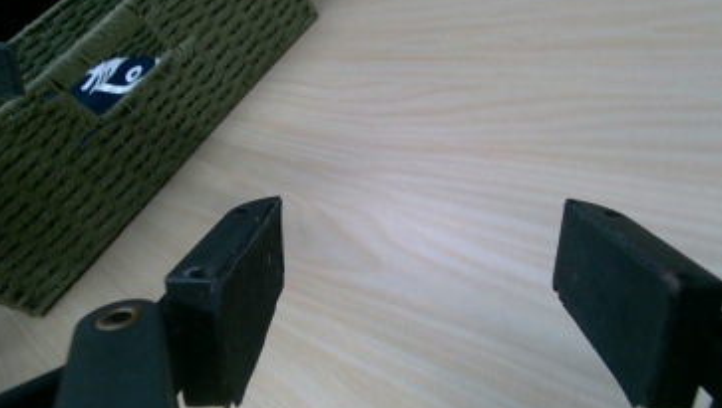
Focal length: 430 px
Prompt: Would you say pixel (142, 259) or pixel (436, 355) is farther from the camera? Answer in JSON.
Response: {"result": "pixel (142, 259)"}

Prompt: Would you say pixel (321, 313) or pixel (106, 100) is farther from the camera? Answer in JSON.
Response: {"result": "pixel (106, 100)"}

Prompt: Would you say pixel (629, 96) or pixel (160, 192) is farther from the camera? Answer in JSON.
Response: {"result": "pixel (160, 192)"}

